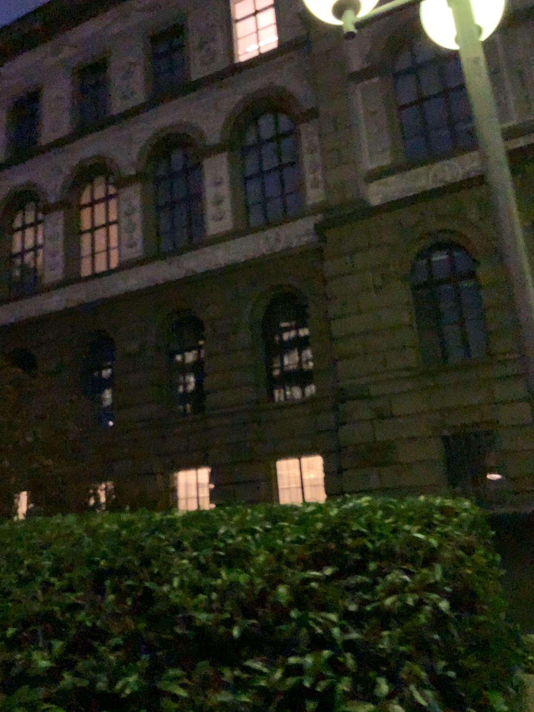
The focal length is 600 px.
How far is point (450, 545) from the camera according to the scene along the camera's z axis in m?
1.98

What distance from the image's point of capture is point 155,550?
2.17m

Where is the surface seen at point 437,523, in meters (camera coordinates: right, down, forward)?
(0.62, 0.64, 2.18)

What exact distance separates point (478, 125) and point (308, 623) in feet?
7.78

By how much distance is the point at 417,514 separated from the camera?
2.29 meters

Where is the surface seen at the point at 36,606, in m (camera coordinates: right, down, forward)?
(-0.74, 0.83, 1.93)

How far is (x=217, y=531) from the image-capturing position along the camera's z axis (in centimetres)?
229

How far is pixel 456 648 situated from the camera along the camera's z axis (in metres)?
1.60

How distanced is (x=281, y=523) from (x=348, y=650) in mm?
760

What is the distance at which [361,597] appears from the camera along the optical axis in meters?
1.70

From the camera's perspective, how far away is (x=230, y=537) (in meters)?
2.21

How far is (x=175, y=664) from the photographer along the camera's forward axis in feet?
5.41

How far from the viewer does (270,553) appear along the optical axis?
6.60ft

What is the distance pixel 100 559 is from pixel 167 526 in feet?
1.11

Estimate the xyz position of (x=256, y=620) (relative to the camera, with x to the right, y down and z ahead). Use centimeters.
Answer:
(-3, 79, 174)
